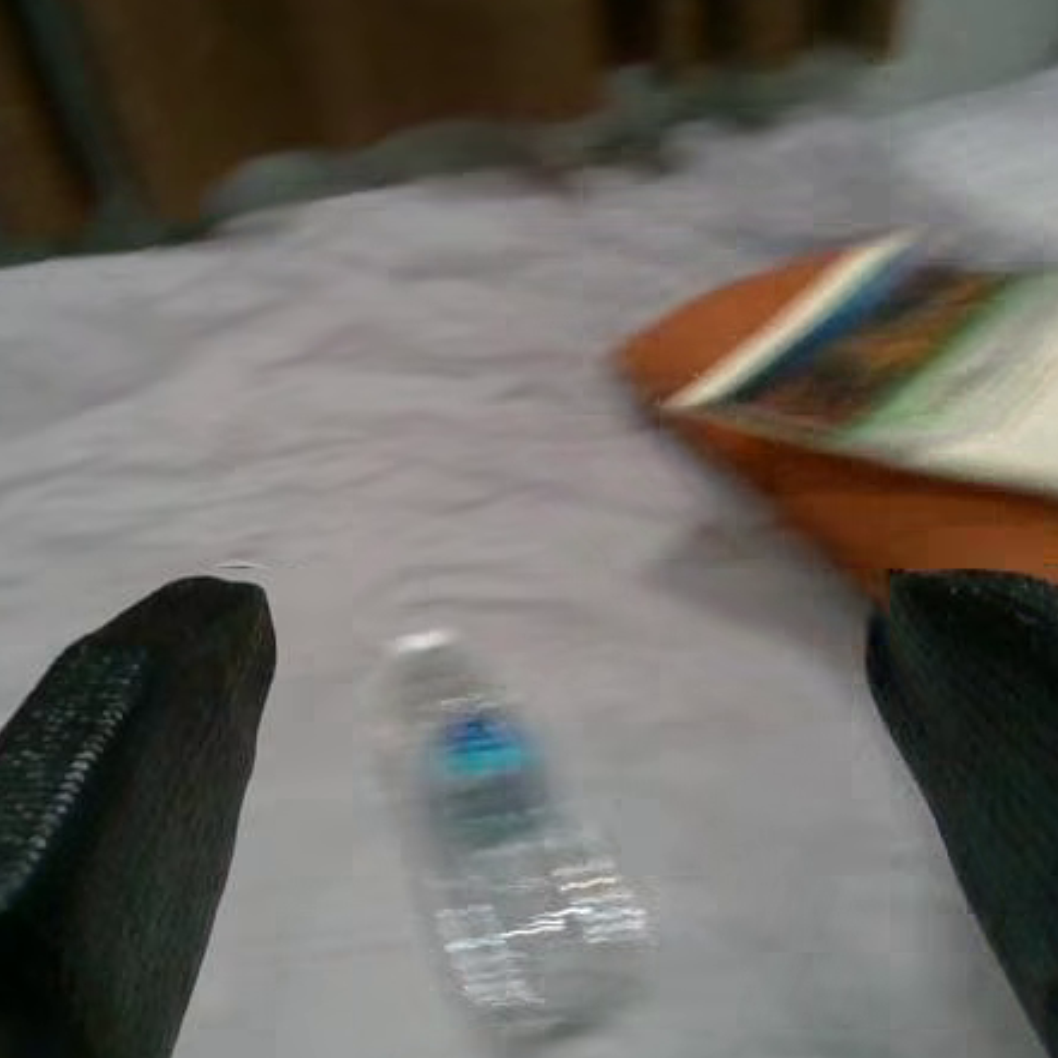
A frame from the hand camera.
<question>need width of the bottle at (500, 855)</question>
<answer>8.0 cm</answer>
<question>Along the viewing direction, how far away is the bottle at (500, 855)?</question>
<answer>41.4 cm</answer>
